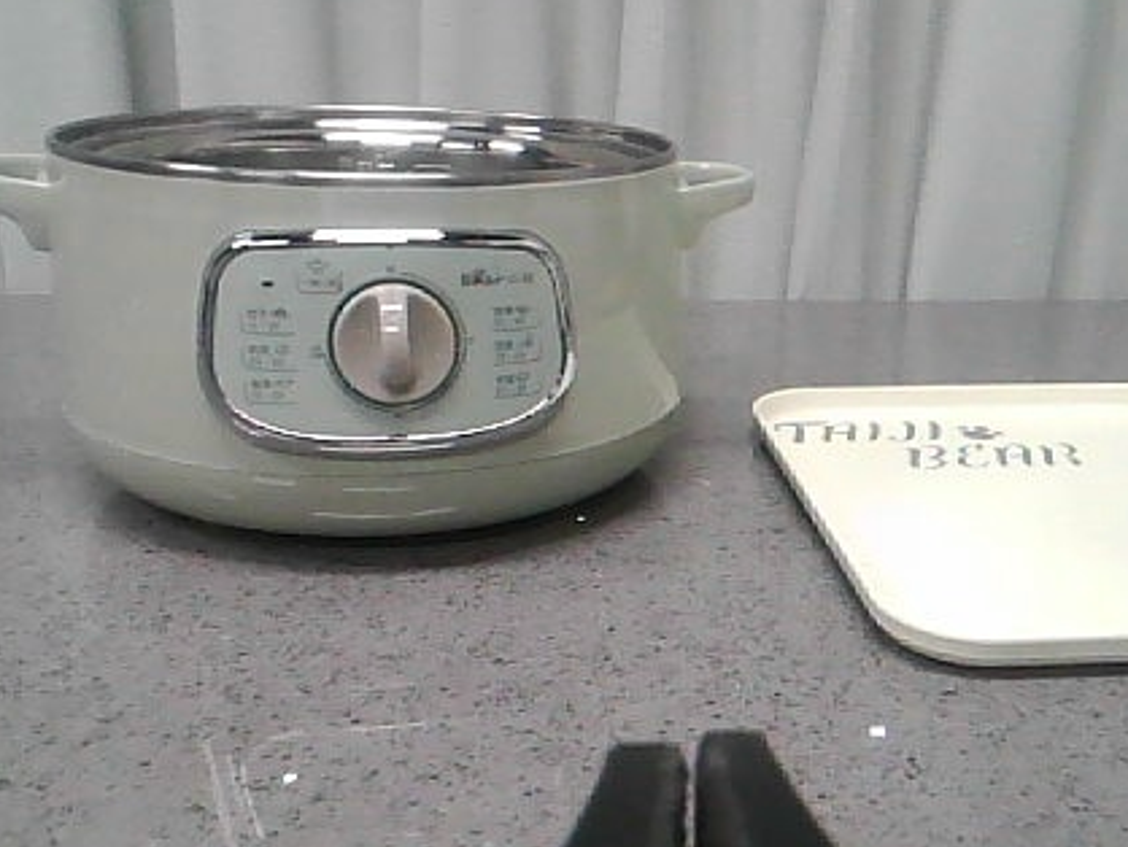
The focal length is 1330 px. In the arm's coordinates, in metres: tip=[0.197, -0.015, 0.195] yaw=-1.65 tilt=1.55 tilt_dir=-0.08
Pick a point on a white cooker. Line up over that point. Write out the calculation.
White cooker: at (346, 319)
Going straight down, the gripper lands: below the image
Gap right in the image ≈ -0.100 m
Gap up in the image ≈ 0.313 m
Image right, in the arm's axes = (cos(yaw), sin(yaw)) = (cos(-1.65), sin(-1.65)) = (-0.079, -0.997)
Image up, in the arm's axes = (-sin(yaw), cos(yaw)) = (0.997, -0.079)
Move = gap right × image right + gap up × image up = -0.100 × (-0.079, -0.997) + 0.313 × (0.997, -0.079) = (0.320, 0.075) m
New position = tip + move = (0.197, -0.015) + (0.320, 0.075) = (0.517, 0.060) m
Distance to move = √(0.320² + 0.075²) = 0.329 m
Lined up to begin with (within 0.02 m)? 0.329 ≥ 0.02, so no
